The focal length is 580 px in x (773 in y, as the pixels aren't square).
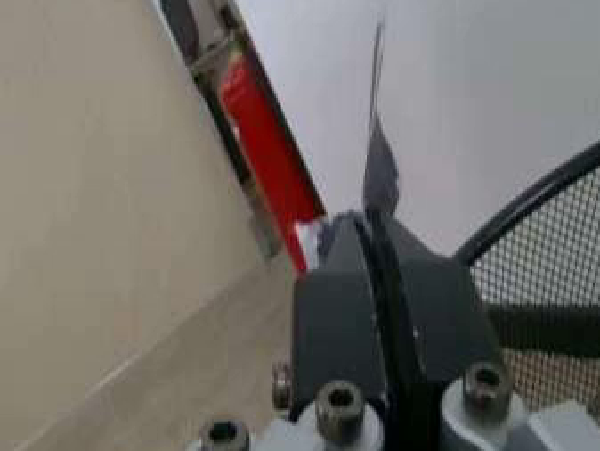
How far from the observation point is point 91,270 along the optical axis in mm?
1991

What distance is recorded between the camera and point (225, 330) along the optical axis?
164.9cm

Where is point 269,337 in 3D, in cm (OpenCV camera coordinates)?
(-7.2, 20.1, 137.2)

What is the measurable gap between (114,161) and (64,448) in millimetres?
725

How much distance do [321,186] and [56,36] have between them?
52.57 inches

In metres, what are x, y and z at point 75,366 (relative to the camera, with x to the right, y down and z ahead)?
(-0.778, 0.367, 1.997)

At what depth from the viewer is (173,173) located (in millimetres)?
2045

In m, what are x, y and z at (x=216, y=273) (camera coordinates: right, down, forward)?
(-0.305, 0.132, 2.106)

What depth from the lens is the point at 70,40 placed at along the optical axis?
192.6 centimetres

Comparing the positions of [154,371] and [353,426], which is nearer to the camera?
[353,426]

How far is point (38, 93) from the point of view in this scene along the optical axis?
1.912 meters

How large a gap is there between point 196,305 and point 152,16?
30.31 inches

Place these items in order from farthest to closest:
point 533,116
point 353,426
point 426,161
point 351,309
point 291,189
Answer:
point 291,189 → point 426,161 → point 533,116 → point 351,309 → point 353,426

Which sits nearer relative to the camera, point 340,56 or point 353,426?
point 353,426

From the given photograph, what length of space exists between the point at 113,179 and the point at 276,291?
717mm

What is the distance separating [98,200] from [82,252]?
0.143 meters

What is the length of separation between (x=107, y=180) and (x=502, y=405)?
2026 millimetres

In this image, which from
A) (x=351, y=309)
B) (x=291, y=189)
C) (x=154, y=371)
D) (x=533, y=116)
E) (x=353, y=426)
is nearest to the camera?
(x=353, y=426)

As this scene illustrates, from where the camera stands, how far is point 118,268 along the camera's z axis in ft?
6.610

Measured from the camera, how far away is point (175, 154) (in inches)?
80.42

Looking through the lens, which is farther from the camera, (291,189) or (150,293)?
(150,293)

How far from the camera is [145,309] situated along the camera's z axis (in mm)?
2048

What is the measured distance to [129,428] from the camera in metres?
1.458
